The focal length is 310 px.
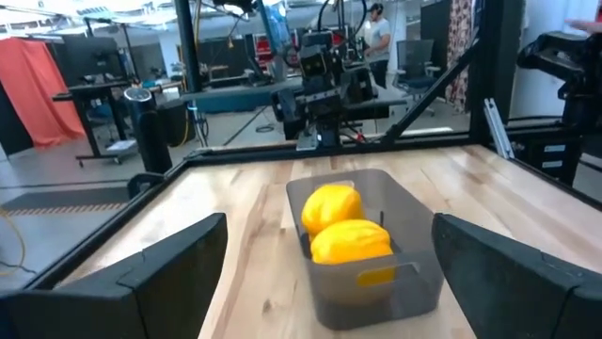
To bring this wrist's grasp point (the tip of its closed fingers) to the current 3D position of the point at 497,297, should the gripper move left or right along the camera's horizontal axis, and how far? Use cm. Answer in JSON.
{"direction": "right", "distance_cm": 3.8}

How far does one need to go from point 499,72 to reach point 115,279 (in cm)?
82.0

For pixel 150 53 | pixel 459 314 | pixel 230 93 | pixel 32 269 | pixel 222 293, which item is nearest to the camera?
pixel 459 314

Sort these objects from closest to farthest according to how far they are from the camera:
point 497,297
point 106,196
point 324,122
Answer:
point 497,297, point 324,122, point 106,196

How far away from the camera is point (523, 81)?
365.8cm

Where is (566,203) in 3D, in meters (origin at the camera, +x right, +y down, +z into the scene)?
(0.391, 0.046, 0.447)

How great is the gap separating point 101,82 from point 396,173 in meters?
4.796

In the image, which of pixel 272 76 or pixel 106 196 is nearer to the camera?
pixel 272 76

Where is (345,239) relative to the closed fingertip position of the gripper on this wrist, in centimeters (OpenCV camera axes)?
(3.0, 4.5, 18.3)

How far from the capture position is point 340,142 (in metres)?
0.768

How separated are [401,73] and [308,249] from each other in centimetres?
558.6

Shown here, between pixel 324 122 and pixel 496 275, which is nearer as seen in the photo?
pixel 496 275

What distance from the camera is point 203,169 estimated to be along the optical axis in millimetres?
750

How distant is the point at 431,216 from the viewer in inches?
11.96

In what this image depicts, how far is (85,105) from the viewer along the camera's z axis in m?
4.081

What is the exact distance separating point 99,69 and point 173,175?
4.477 m

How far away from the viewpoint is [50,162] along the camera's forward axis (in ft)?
13.856

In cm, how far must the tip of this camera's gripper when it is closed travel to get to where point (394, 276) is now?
18.0

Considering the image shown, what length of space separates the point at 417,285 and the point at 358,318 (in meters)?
0.060

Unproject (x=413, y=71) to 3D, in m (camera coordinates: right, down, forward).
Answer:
(1.938, -1.792, 5.353)

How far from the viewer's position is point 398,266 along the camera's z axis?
10.08 inches

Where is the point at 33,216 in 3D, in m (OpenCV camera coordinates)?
(-2.394, 0.384, 2.669)

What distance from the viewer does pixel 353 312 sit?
271 millimetres

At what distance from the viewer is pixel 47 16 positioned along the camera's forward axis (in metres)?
4.279

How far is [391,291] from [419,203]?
0.104 m

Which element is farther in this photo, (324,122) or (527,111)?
(527,111)

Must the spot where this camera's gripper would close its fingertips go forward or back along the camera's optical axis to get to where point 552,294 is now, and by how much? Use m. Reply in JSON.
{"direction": "back", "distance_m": 0.049}
